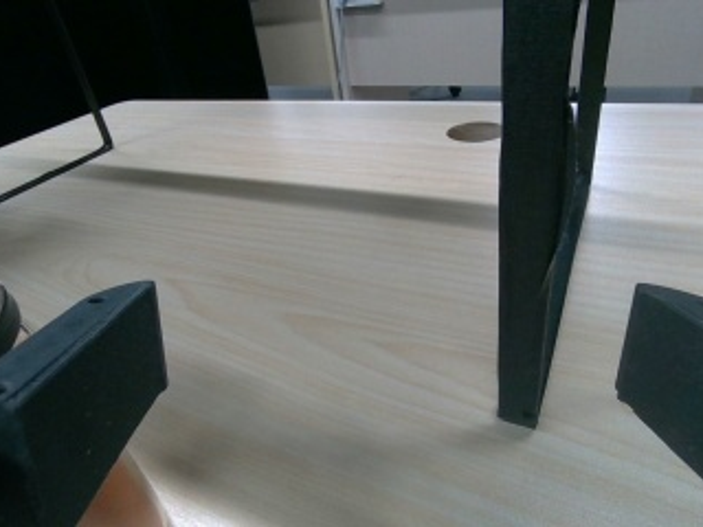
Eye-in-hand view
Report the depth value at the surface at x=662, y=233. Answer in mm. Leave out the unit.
255
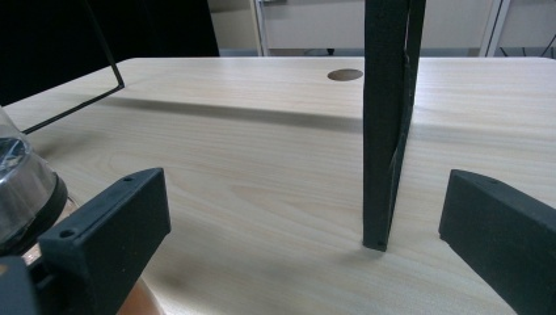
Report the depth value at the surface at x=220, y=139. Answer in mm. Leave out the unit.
284
